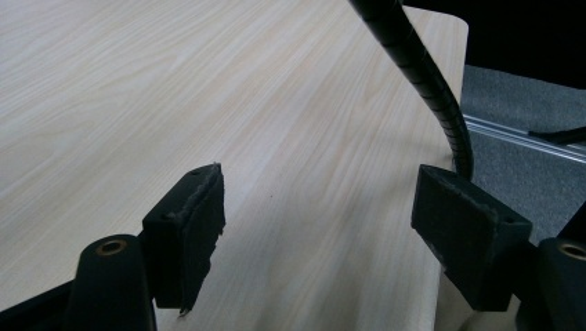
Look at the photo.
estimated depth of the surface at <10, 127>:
19.9 cm
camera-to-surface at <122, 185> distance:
17.2 cm
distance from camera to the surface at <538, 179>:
98.9 cm
